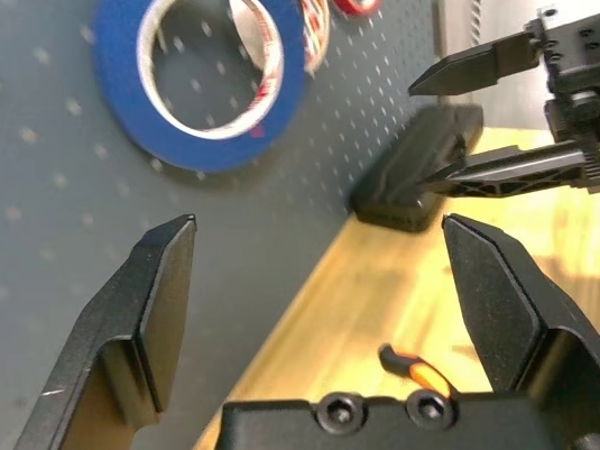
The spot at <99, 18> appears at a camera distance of 216 millimetres.
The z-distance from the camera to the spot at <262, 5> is 279 millimetres.
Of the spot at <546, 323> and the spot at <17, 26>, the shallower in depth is the spot at <546, 323>.
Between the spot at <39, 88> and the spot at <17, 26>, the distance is 26 millimetres.
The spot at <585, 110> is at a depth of 222 millimetres.
